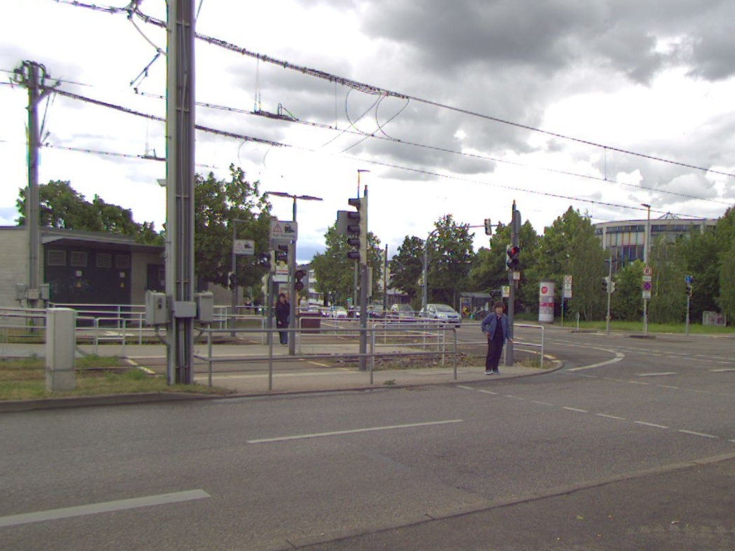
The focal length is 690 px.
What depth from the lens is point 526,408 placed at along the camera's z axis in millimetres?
9565

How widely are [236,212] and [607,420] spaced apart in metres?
25.5

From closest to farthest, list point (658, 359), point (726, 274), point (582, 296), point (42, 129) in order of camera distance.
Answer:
point (658, 359) < point (42, 129) < point (726, 274) < point (582, 296)

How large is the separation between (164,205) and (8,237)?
19522 mm

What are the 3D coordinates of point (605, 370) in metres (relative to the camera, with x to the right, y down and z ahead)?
(5.41, 2.06, 15.27)

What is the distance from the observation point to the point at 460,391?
35.9 feet

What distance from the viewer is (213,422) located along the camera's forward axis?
26.8 ft

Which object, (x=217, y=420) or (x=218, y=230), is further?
(x=218, y=230)

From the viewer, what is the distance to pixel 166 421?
8.20 m

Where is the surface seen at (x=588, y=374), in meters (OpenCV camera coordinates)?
(4.67, 2.01, 14.21)

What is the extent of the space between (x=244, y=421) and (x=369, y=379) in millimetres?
4225

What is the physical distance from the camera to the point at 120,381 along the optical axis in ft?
35.6

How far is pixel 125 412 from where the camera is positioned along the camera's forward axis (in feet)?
28.8

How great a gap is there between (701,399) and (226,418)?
7.48 meters

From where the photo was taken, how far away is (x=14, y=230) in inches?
1085

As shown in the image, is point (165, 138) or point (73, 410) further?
point (165, 138)

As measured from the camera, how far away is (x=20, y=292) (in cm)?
2247

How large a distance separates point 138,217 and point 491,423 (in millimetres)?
69218

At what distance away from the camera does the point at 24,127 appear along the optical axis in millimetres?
22675

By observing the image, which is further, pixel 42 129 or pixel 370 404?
pixel 42 129

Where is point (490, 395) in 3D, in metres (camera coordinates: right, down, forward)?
(1.95, 1.83, 10.74)

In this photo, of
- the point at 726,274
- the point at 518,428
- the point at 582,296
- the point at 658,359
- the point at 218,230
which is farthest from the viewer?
the point at 582,296

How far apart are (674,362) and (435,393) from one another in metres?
10.2
